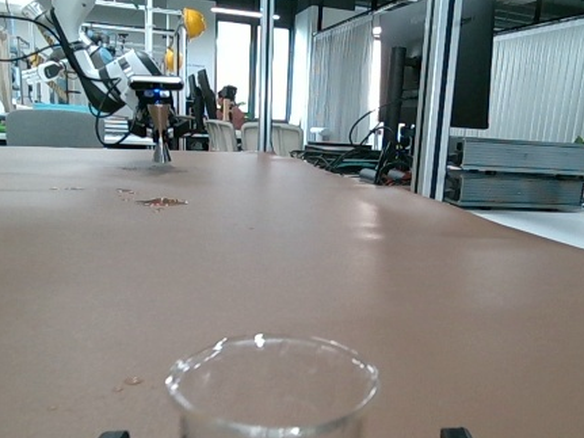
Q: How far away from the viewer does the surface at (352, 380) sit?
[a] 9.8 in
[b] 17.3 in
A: [a] 9.8 in
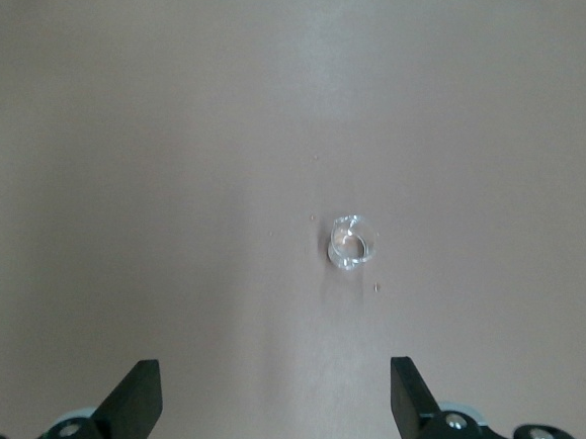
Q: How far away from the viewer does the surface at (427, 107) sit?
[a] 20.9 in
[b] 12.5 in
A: [a] 20.9 in
